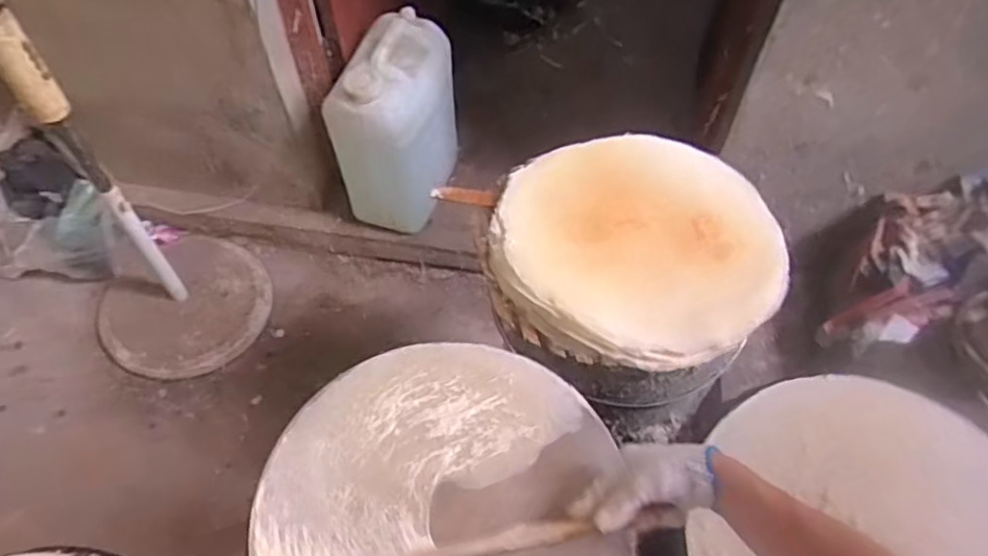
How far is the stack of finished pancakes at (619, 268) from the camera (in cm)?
86.2
